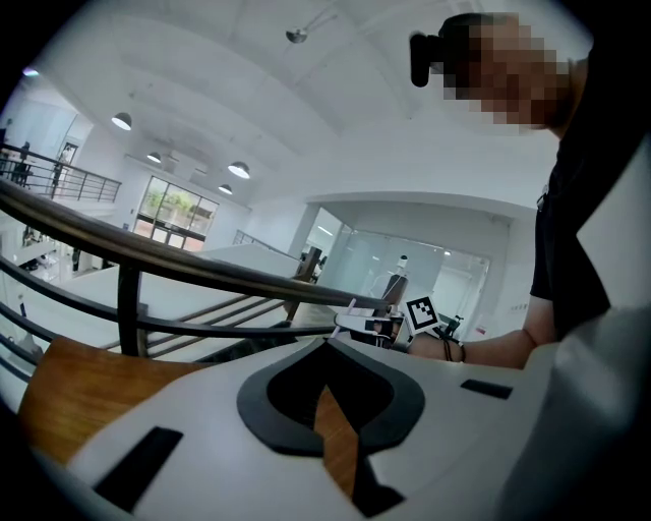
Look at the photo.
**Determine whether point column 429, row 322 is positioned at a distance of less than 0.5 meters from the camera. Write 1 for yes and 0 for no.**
1

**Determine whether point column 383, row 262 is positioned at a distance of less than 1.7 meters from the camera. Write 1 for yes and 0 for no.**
0

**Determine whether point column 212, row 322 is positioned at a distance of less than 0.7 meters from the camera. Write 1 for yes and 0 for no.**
0

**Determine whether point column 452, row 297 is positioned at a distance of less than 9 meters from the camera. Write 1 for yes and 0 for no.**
1

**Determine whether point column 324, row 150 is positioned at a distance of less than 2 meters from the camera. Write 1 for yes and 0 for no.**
0

